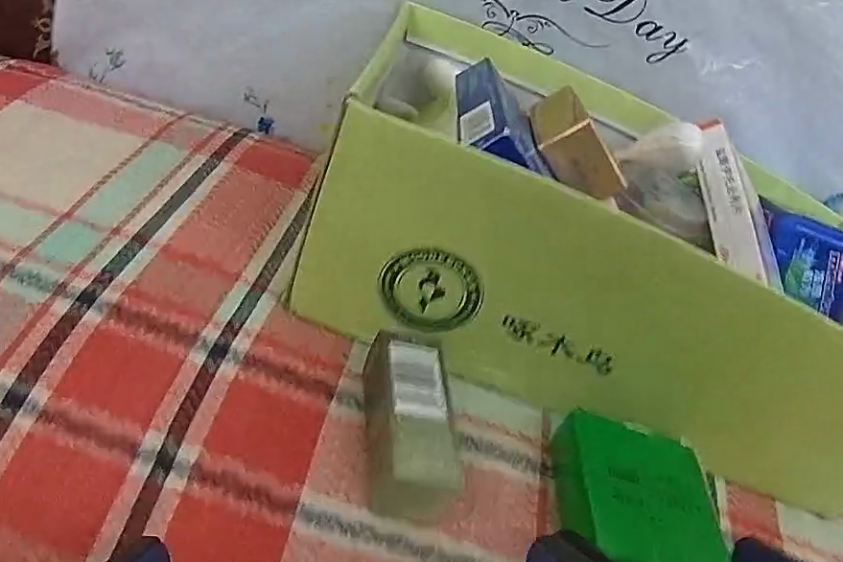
Q: Where is the small olive-grey box at (x=412, y=430) relative to the flat green box at (x=641, y=506) in the image, left or right?
A: left
Q: In the image, should the small olive-grey box at (x=412, y=430) move up or down to reach the lime green box at (x=597, y=300)?
A: up
Q: The lime green box at (x=597, y=300) is the target. Which way does the small olive-grey box at (x=412, y=430) have to move in the image to reach it, right or left?
A: right
Q: Quick check: is the small olive-grey box at (x=412, y=430) too wide for fingers that open to 6 cm? Answer yes or no.
A: No
